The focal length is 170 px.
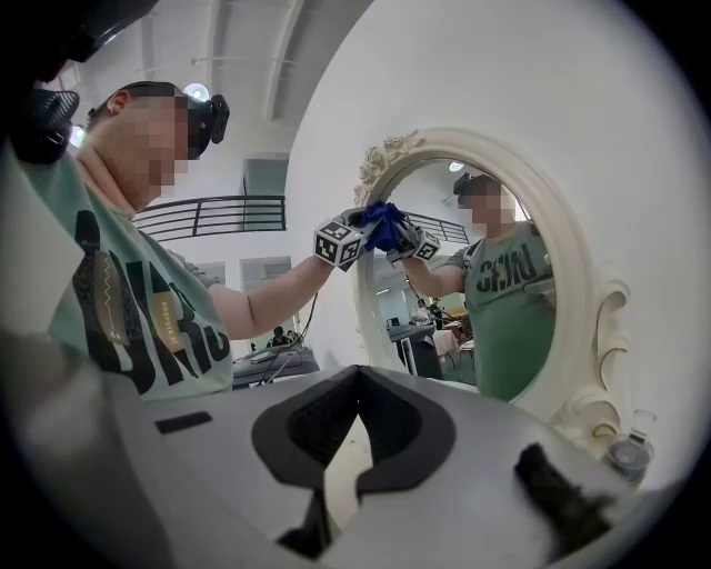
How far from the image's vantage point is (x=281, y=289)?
15.06 inches

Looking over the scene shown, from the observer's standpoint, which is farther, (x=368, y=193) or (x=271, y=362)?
(x=271, y=362)

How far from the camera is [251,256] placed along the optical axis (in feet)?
6.775

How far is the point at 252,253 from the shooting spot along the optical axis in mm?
2079

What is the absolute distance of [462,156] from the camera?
0.189m

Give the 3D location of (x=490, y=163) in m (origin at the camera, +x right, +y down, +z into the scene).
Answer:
(0.175, -0.161, 0.157)

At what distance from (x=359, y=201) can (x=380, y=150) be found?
0.149 metres

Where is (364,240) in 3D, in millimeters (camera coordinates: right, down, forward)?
(16, -105, 381)

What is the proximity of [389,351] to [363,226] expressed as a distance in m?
0.366

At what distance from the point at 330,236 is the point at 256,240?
2.378 m

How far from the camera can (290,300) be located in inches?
15.35

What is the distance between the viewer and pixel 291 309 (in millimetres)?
400

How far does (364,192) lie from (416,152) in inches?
6.94

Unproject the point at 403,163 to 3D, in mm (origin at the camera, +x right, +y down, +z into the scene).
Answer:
(98, -260, 306)

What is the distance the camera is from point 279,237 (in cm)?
230.1

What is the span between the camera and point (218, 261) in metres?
1.771

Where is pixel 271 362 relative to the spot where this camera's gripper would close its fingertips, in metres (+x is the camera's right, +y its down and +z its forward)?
(-0.441, 0.348, 0.659)

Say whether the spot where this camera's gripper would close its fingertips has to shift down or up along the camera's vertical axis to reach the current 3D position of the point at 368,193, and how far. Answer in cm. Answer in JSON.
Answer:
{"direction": "up", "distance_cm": 29.5}

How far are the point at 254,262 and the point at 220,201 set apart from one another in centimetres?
146.5

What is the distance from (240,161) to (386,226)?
13.319 ft

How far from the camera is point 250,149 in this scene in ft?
8.516
